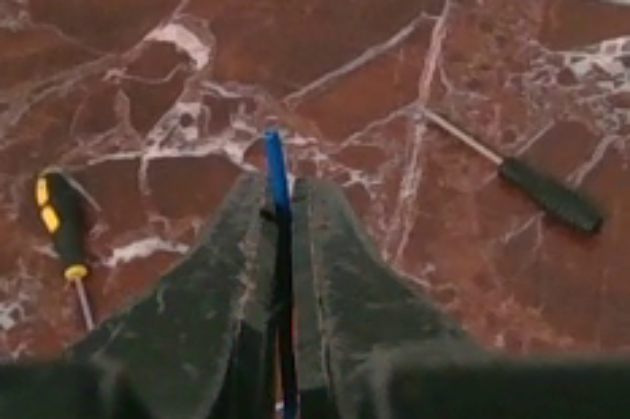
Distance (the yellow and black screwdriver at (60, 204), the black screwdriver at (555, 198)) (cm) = 33.1
